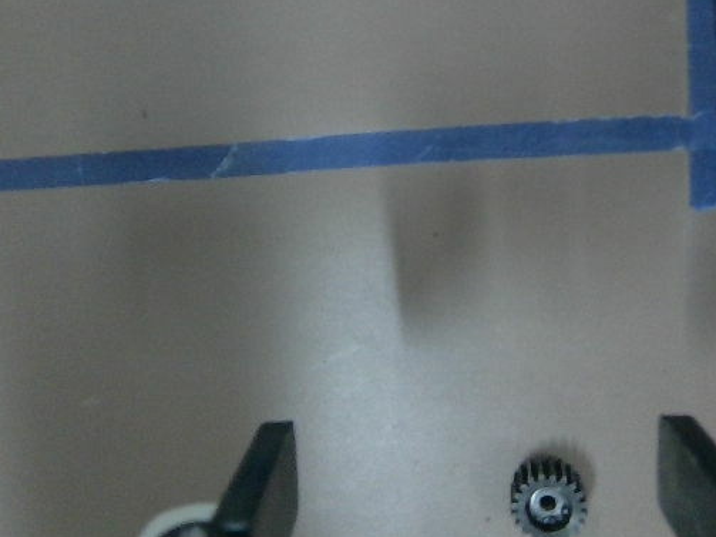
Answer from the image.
* **the bearing gear at (550, 510) lateral displacement:** right: 1 in
* **Aim at the bearing gear at (550, 510) image vertical direction:** down
